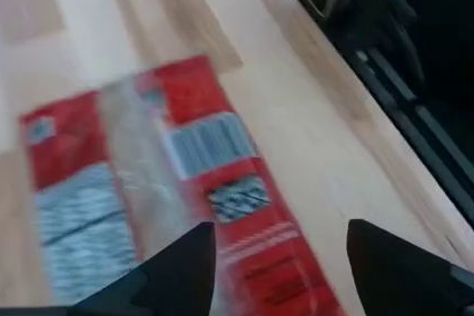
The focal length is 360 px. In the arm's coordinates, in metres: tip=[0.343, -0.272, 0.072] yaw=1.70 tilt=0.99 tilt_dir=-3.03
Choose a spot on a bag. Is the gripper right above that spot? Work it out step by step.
Bag: at (167, 193)
Going straight down, the gripper lands at: (270, 291)
Gap right in the picture ≈ -0.047 m
Gap up in the picture ≈ 0.042 m
Picture right, in the arm's axes = (cos(yaw), sin(yaw)) = (cos(1.70), sin(1.70)) = (-0.129, 0.992)
Picture up, in the arm's axes = (-sin(yaw), cos(yaw)) = (-0.992, -0.129)
Move = gap right · picture right + gap up · picture up = -0.047 · (-0.129, 0.992) + 0.042 · (-0.992, -0.129) = (-0.036, -0.052) m
Goal = tip + move = (0.343, -0.272) + (-0.036, -0.052) = (0.307, -0.324) m
Distance to move = √((-0.036)² + (-0.052)²) = 0.063 m
Lined up (within 0.02 m)? 0.063 ≥ 0.02, so no
